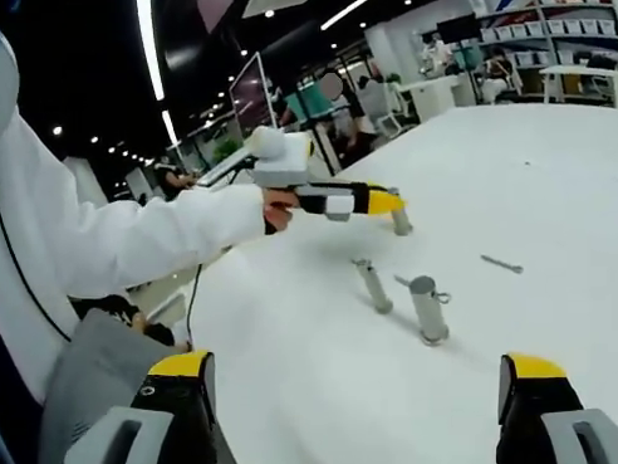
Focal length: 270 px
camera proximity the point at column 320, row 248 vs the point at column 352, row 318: point at column 352, row 318
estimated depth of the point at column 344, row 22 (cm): 438.9
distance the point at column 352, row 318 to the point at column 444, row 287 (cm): 10.0
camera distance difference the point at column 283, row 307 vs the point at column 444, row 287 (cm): 10.1
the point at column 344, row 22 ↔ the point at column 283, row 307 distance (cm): 615.1
